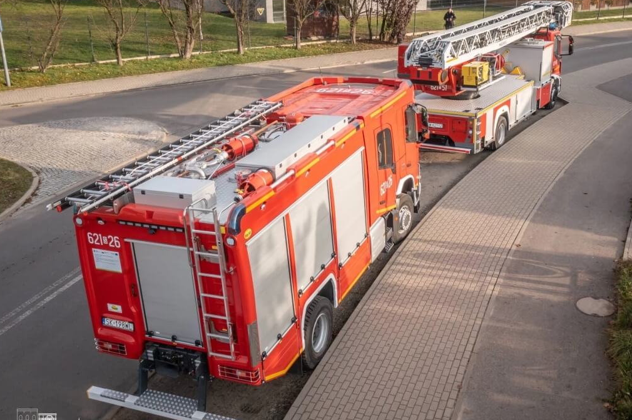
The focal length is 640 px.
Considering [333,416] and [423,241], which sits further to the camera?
[423,241]

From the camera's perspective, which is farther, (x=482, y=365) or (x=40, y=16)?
(x=40, y=16)

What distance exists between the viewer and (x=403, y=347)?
29.9ft

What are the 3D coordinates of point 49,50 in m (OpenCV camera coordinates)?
(-11.15, -6.71, 27.13)

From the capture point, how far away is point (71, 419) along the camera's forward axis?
825 centimetres

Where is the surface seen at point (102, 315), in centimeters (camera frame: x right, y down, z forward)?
(-250, 124, 768)

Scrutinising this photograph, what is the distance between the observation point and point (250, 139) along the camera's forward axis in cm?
923

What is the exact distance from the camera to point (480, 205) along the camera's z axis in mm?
13829

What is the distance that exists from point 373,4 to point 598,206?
2604 cm

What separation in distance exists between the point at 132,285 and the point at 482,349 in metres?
4.88

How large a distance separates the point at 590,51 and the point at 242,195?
3000cm

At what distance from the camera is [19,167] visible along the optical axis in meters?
17.0

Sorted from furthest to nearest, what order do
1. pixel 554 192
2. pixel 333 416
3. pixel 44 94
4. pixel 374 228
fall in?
pixel 44 94 > pixel 554 192 > pixel 374 228 > pixel 333 416

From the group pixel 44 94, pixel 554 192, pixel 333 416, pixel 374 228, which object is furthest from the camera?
pixel 44 94

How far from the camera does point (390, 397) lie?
813 cm

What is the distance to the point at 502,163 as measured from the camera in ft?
53.7

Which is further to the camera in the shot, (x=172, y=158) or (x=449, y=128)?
(x=449, y=128)

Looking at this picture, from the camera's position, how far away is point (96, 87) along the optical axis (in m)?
25.8

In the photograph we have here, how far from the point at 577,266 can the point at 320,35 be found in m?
27.8

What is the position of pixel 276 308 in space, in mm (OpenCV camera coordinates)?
(-455, 1139, 7450)

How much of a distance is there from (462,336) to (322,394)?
236cm

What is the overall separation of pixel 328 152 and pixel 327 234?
1.13 m

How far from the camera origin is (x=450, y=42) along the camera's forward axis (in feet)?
54.6
